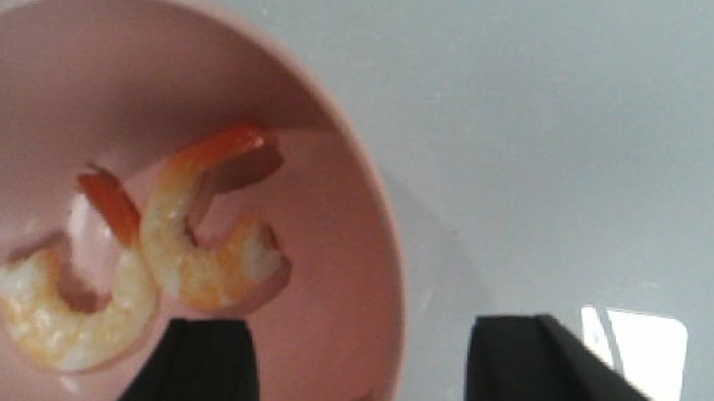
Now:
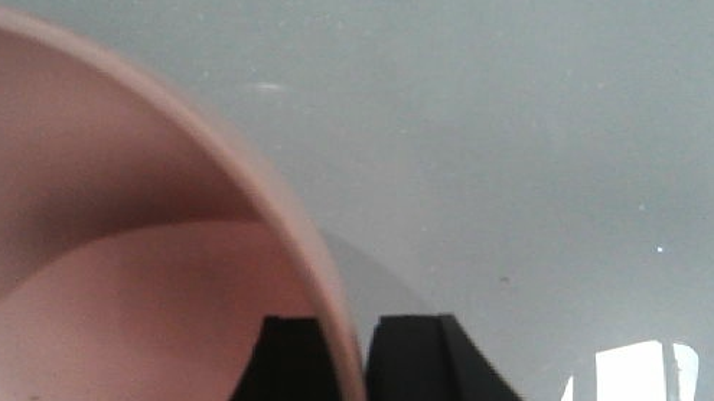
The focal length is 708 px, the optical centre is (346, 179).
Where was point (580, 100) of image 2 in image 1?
[516, 71]
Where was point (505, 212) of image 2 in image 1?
[453, 169]
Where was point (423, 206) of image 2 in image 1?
[383, 165]
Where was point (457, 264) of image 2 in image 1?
[413, 214]
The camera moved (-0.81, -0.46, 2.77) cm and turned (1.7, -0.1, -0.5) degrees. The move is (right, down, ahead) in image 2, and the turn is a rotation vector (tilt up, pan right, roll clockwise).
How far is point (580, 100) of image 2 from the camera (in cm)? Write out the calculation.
Match in image 1: (516, 71)
Lens distortion: small
Corrected for the turn = (516, 71) rotated by (-1.7, 0.1, 0.5) degrees = (517, 94)
Parallax in x = 517 - 580 = -63 px
Pixels from centre = 517 - 346 = 171 px
Depth = (focal length * move right - pixels from centre * move ahead) / parallax = (708 * (-0.81) - 171 * 2.77) / (-63) = (-573.48 - 473.67) / (-63) = -1047.15 / (-63) = 16.6 cm
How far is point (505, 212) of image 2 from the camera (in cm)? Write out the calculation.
Match in image 1: (453, 169)
Lens distortion: small
Corrected for the turn = (453, 169) rotated by (-1.7, 0.1, 0.5) degrees = (454, 191)
Parallax in x = 454 - 505 = -51 px
Pixels from centre = 454 - 346 = 108 px
Depth = (focal length * move right - pixels from centre * move ahead) / parallax = (708 * (-0.81) - 108 * 2.77) / (-51) = (-573.48 - 299.16) / (-51) = -872.64 / (-51) = 17.1 cm
